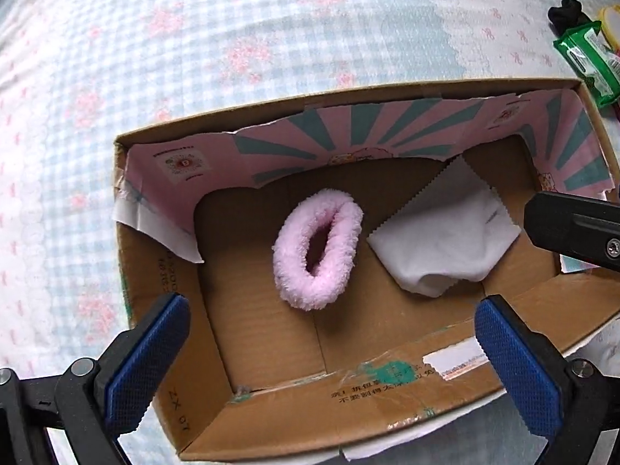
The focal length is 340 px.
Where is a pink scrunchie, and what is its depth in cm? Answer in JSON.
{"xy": [301, 288], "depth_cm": 19.3}
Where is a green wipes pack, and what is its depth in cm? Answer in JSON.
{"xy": [582, 44], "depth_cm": 29.3}
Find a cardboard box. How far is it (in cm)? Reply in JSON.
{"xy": [265, 378], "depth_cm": 22.0}
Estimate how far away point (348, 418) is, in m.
0.147
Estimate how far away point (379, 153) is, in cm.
24.7
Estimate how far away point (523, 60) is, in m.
0.310
